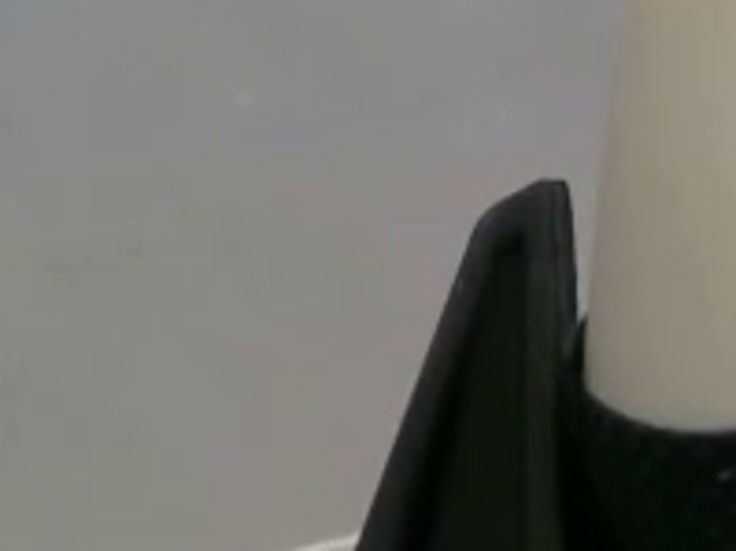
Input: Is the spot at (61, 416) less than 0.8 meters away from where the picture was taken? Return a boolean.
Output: true
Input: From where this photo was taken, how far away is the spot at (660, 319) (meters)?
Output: Along the camera's viewing axis, the spot at (660, 319) is 0.085 meters out.
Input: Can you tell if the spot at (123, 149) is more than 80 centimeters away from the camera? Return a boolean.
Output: false
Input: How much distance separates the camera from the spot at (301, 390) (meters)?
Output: Looking through the camera, the spot at (301, 390) is about 0.612 meters away.
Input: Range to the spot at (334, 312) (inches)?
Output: Relative to the camera, the spot at (334, 312) sits at a depth of 23.6 inches.
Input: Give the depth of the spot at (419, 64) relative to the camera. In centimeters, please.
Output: The spot at (419, 64) sits 56.0 centimeters from the camera.
